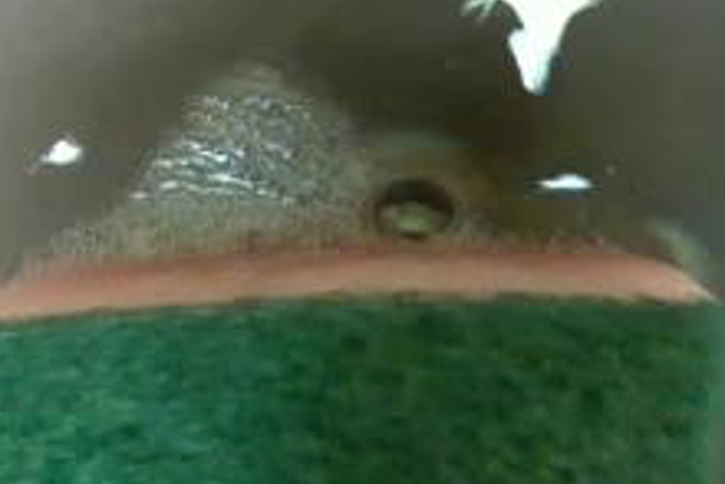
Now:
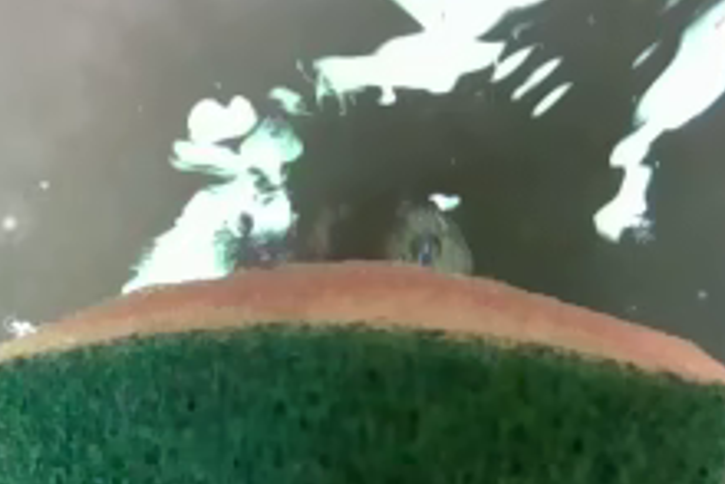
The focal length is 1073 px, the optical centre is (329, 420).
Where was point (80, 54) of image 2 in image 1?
out of view
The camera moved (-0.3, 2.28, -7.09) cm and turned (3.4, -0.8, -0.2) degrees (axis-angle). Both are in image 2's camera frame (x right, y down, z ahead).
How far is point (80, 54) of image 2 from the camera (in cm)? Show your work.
Match in image 1: out of view, so can't triangulate
Depth ≈ 16.2 cm
